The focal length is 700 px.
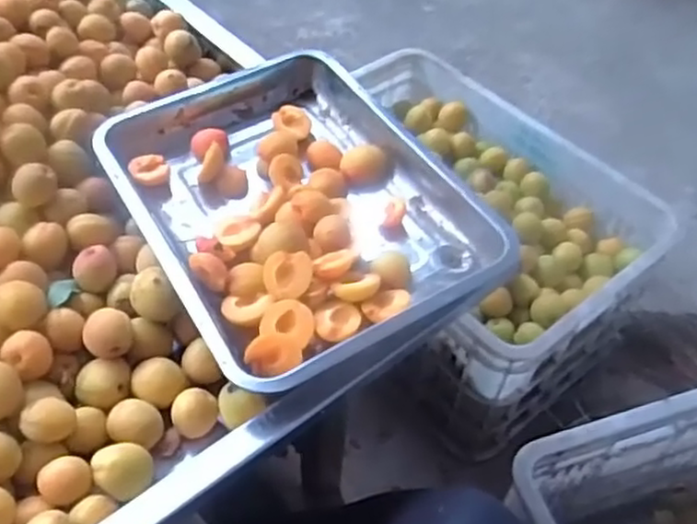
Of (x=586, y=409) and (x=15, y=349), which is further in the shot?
(x=586, y=409)

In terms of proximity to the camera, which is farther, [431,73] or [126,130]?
[431,73]

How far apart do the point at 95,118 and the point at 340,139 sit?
0.245 metres

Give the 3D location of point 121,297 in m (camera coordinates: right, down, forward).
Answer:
(-0.193, 0.031, 0.595)

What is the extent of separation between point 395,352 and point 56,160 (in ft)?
1.195

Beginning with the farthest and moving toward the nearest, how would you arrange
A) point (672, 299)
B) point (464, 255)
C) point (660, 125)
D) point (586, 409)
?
point (660, 125) > point (672, 299) > point (586, 409) > point (464, 255)

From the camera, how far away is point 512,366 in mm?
807

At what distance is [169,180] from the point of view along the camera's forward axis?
682 mm

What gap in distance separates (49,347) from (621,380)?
848 millimetres

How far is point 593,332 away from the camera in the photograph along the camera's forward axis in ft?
3.278

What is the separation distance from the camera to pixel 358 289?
563 mm

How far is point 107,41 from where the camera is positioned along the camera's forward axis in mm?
809

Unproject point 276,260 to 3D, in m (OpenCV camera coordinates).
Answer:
(-0.057, -0.001, 0.560)

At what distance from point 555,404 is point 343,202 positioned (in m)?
0.572

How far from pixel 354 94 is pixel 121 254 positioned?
0.928 feet

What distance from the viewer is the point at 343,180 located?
0.668 meters

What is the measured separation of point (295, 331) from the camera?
54.2 centimetres

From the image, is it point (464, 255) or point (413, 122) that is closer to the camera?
point (464, 255)

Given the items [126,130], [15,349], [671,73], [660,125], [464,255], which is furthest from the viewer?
[671,73]

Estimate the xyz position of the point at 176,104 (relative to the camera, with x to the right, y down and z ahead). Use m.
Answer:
(-0.174, -0.159, 0.706)

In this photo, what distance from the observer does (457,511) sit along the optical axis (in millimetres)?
499

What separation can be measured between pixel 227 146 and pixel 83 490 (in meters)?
0.361

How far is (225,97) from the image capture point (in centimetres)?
72.3
